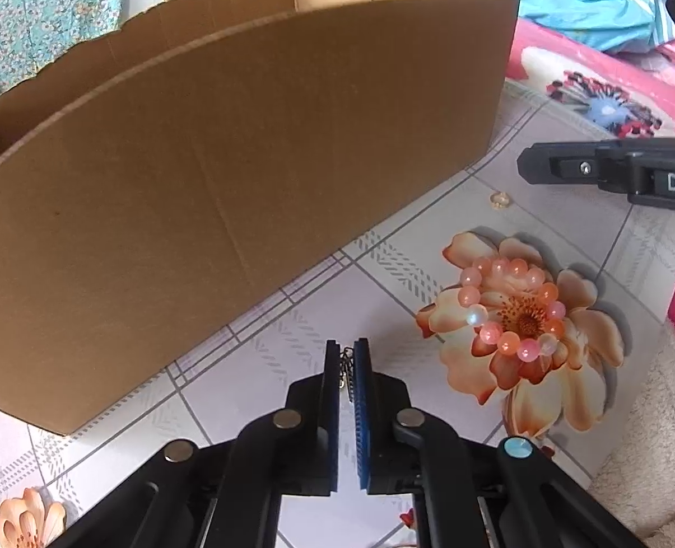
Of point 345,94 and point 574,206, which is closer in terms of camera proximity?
point 345,94

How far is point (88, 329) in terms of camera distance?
3.56 inches

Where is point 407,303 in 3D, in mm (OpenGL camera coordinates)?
(30, -13, -147)

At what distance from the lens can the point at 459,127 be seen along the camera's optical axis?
158mm

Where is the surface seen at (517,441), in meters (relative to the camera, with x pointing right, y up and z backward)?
(0.043, -0.040, -0.067)

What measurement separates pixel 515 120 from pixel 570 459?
0.222 metres

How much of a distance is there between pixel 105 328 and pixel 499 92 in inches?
8.58

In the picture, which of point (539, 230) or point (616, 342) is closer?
point (616, 342)

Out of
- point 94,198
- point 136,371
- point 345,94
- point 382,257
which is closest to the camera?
point 94,198

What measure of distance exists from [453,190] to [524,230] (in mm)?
47

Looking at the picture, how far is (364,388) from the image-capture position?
9.3 centimetres

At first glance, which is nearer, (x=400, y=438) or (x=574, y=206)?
(x=400, y=438)

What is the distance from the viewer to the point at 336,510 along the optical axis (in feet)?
0.330

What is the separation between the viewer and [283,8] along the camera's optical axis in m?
0.240

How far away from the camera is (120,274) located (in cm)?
8.8

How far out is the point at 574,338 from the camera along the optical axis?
0.129 meters

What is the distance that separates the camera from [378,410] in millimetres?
85

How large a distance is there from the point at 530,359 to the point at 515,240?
68 mm

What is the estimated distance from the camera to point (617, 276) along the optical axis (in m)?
0.144

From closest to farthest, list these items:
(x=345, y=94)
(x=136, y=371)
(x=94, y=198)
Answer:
(x=94, y=198) < (x=345, y=94) < (x=136, y=371)

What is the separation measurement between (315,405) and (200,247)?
60mm

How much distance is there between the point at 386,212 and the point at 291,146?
7.9 centimetres

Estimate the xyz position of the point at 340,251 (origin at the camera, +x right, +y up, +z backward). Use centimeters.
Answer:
(0.1, 1.1, -16.5)
